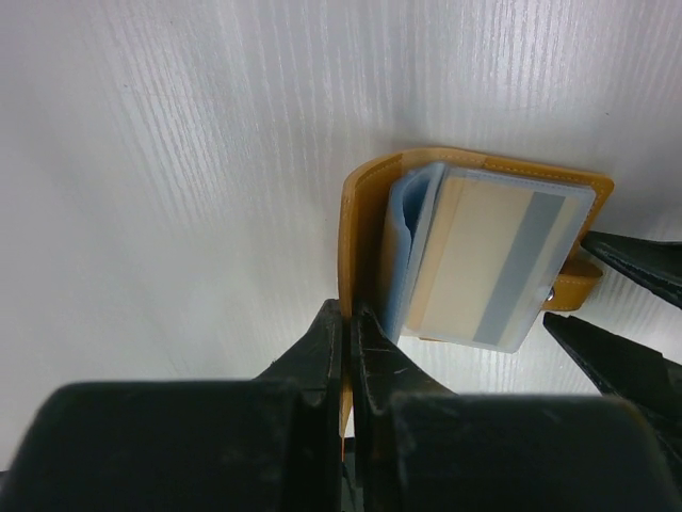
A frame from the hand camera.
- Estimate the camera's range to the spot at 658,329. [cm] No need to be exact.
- Maybe 23cm.
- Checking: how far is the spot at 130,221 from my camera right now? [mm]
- Looks like 180mm.
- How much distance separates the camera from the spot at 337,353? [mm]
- About 94mm from the camera.
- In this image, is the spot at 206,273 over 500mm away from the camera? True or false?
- False
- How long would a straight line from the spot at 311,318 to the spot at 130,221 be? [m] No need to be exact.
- Estimated: 0.10m.
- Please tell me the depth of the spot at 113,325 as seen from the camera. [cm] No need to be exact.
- The camera is 21cm from the spot at 113,325.
